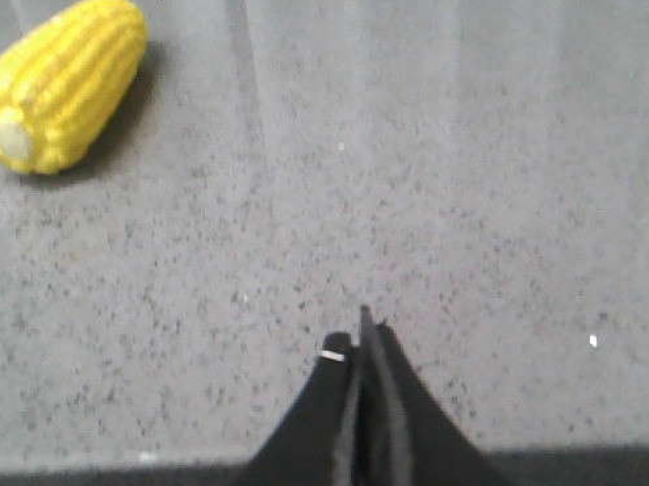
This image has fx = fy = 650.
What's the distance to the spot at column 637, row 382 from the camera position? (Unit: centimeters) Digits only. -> 18.2
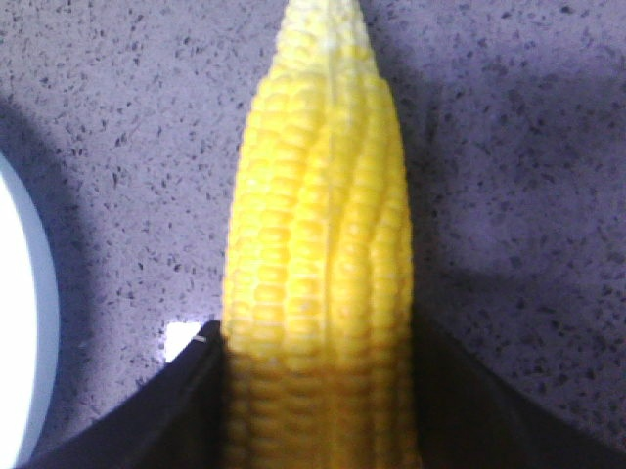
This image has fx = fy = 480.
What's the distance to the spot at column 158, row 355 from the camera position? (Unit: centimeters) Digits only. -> 15.3
